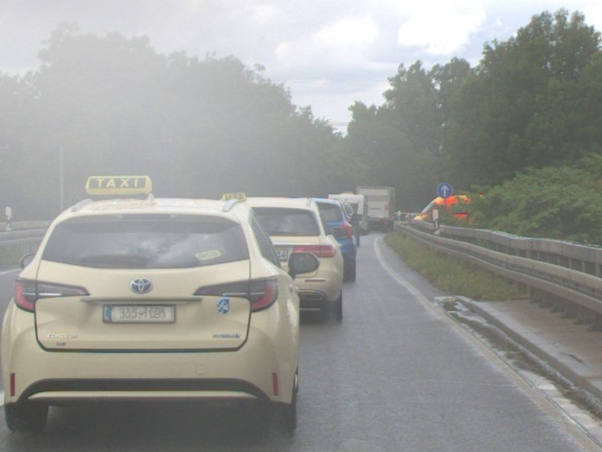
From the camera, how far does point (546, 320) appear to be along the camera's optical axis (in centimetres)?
2674

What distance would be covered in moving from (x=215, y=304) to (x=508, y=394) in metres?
4.53

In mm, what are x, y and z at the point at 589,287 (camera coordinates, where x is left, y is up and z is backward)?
(-2904, -618, -24087)

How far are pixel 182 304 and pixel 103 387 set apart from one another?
0.64 m

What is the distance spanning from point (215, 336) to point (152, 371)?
1.34 feet

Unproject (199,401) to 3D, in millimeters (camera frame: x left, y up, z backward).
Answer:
(570, -978, -13446)

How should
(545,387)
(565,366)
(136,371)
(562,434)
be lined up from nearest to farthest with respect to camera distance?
(136,371) → (562,434) → (545,387) → (565,366)

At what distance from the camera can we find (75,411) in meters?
13.6

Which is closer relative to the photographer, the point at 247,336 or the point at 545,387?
the point at 247,336

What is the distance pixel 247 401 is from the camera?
13.5 metres

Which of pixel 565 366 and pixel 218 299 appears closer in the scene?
pixel 218 299

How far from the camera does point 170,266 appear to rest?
1353cm

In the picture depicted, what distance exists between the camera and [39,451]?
13.6 metres

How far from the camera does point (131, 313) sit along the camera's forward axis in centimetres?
1352

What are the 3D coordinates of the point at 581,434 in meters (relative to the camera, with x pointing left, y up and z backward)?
(-1.72, -1.27, -14.66)

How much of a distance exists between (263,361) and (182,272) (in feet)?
2.24

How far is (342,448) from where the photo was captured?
13807 millimetres

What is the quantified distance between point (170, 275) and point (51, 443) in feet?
4.21

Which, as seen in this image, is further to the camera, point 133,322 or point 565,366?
point 565,366

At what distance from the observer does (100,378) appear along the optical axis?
44.1 feet

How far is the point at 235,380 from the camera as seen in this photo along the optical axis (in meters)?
13.4

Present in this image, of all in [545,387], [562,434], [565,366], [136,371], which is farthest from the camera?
[565,366]

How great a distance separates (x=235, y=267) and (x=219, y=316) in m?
0.33
